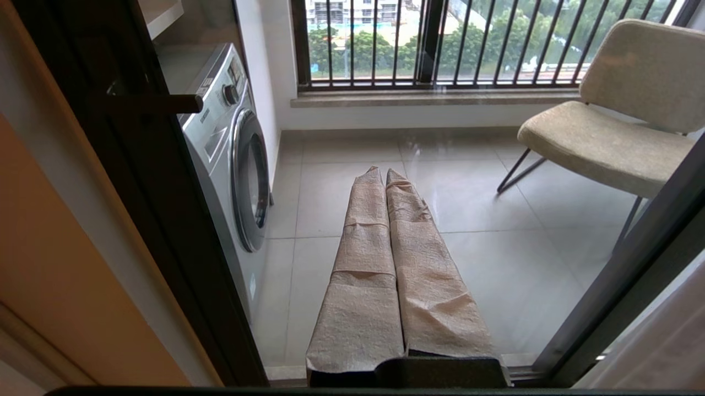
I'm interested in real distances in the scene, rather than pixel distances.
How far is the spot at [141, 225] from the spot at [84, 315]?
about 191mm

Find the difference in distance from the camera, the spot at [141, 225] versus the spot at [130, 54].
about 169mm

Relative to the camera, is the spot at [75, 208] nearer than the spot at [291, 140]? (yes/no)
yes

